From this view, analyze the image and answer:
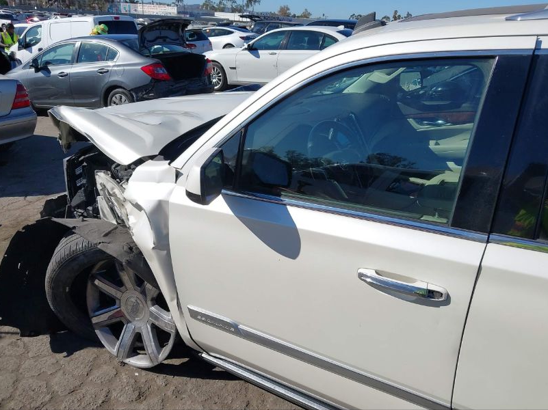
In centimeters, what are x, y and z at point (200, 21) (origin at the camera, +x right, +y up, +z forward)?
(-639, 1590, 4083)

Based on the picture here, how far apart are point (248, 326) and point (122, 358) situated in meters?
1.10

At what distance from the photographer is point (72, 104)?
8.84 metres

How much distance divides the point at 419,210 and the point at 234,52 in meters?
11.1

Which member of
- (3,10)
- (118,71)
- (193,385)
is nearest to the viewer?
(193,385)

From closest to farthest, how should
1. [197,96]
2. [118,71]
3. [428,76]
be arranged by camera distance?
[428,76]
[197,96]
[118,71]

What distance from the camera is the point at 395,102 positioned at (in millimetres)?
1935

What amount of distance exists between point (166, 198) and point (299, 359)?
918 mm

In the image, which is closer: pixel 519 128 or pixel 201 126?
pixel 519 128

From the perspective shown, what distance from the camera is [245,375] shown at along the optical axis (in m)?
2.24

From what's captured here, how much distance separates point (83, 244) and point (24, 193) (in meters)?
3.45

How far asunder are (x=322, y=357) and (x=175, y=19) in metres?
7.80

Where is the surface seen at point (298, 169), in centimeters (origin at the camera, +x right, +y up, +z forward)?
(10, 15, 200)

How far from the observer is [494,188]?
4.98 feet

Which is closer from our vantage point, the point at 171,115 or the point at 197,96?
the point at 171,115

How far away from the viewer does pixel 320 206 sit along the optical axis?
6.07ft

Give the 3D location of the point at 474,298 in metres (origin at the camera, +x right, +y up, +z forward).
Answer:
(0.64, -0.30, 1.50)

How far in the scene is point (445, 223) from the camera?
1.61 meters

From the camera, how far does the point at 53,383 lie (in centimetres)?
271

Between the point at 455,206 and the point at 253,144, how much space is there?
869mm

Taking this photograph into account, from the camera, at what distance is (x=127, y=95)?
27.2ft

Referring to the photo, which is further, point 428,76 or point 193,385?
point 193,385

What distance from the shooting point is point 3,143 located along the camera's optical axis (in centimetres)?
606
